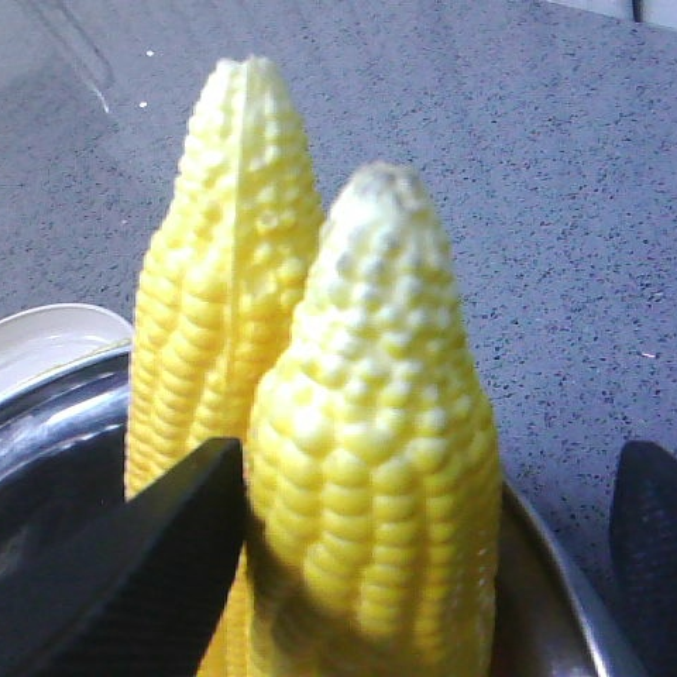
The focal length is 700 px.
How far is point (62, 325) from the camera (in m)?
0.414
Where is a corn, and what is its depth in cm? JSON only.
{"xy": [373, 466], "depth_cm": 9.6}
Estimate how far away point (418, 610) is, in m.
0.108
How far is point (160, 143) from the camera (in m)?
0.555
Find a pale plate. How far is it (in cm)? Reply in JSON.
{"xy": [28, 344], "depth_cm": 41.7}
